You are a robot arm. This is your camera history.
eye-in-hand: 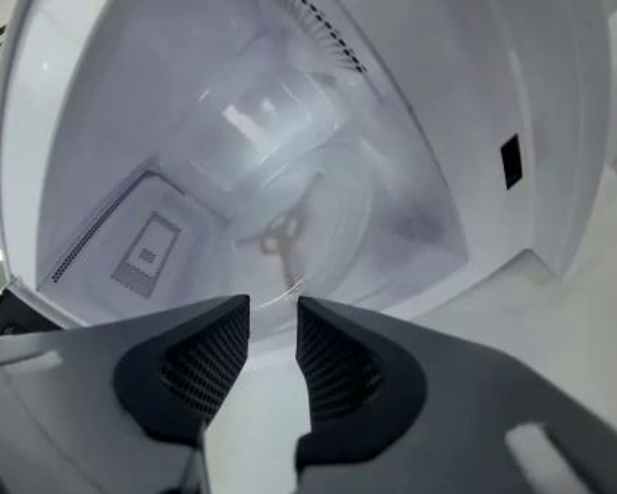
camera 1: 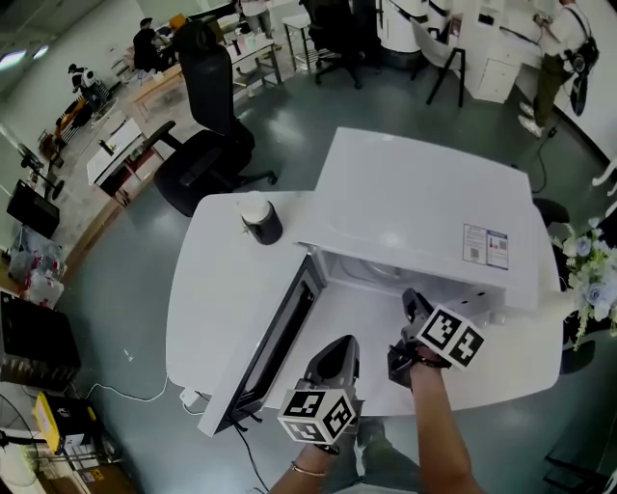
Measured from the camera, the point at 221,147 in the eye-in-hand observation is 0.298 m away.
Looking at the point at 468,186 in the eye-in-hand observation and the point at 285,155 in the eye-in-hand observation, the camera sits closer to the point at 468,186 in the eye-in-hand observation.
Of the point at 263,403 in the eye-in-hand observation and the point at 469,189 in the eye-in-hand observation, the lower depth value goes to the point at 469,189 in the eye-in-hand observation.
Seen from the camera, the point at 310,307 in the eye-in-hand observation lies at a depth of 0.098 m.
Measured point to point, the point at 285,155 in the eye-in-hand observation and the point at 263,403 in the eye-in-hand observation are 0.328 m apart.
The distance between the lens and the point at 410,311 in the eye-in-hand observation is 0.137 m.
